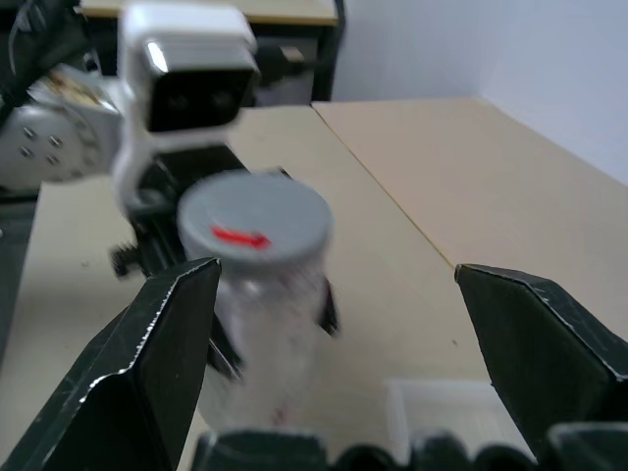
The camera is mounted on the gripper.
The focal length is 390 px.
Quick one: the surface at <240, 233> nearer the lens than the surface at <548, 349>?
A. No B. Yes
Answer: A.
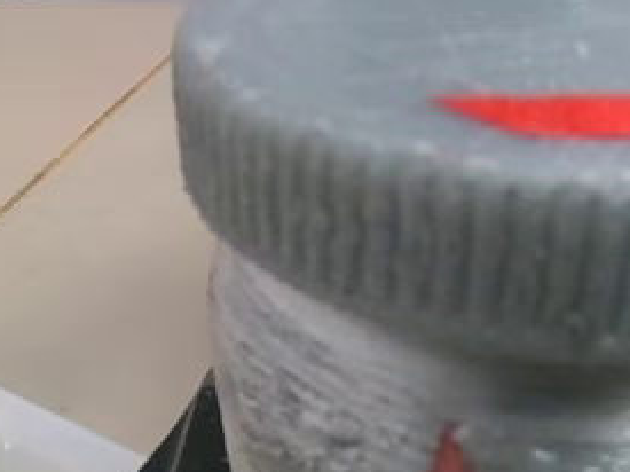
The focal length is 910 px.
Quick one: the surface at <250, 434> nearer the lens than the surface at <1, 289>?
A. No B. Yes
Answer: B.
